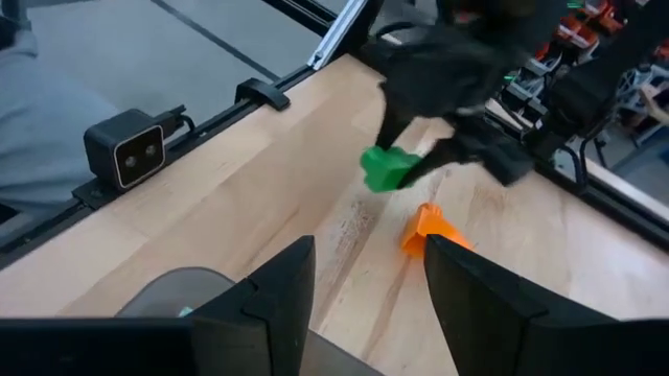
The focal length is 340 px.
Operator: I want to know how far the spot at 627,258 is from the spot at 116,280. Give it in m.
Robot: Roughly 0.630 m
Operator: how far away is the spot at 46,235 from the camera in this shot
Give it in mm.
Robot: Roughly 225 mm
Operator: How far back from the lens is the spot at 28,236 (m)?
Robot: Roughly 0.220 m
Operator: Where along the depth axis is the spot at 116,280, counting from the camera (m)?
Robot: Roughly 0.223 m
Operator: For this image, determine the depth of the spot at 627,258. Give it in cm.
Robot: Roughly 48.8 cm
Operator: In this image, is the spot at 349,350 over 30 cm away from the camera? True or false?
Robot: False
